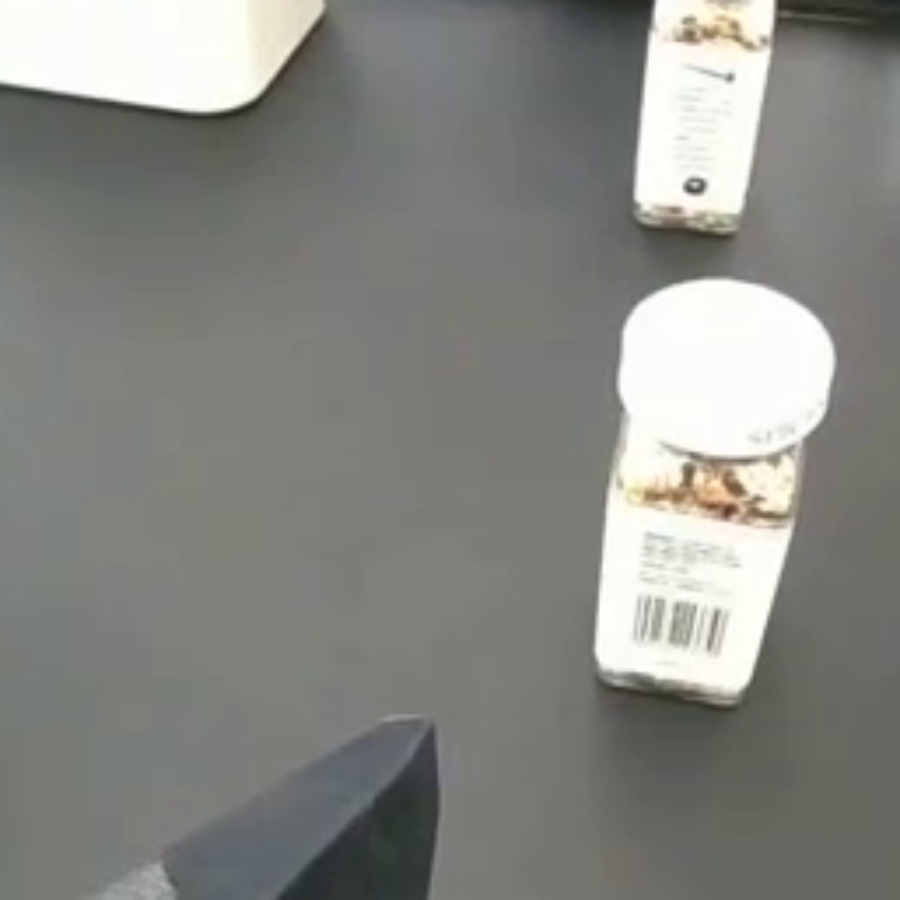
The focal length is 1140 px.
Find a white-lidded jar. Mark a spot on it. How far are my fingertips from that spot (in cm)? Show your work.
Where the fingertips would meet: at (713, 789), depth ≈ 11.0 cm
White-lidded jar: at (726, 348), depth ≈ 24.2 cm
Forward = object depth − fingertip depth = 24.2 − 11.0 = 13.2 cm
Right of the fingertips ≈ 1.5 cm
Down from the fingertips ≈ -7.1 cm
Total distance = √(forward² + right² + down²) = √(13.2² + 1.5² + (-7.1)²) = 15.1 cm
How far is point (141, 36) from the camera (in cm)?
44.8
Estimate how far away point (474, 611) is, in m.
0.325
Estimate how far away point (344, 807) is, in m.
0.084
